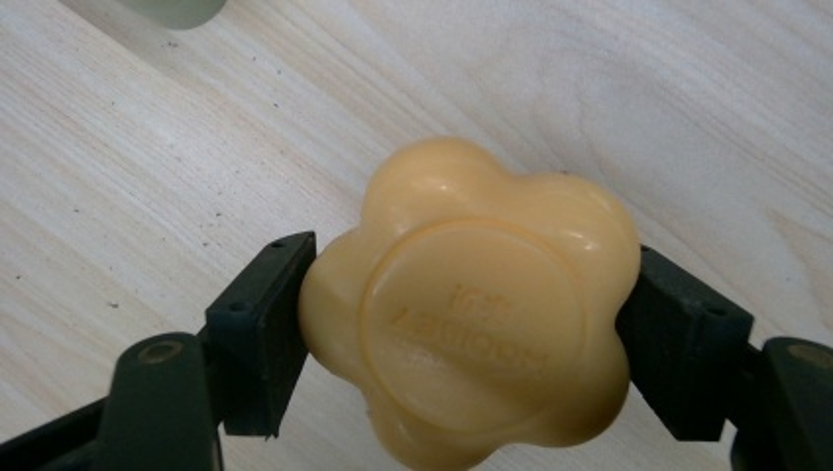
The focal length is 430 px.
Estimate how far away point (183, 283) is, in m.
0.16
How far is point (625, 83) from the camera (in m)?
0.13
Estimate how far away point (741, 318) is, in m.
0.06
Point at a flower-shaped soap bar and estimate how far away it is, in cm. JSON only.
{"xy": [464, 295], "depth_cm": 6.9}
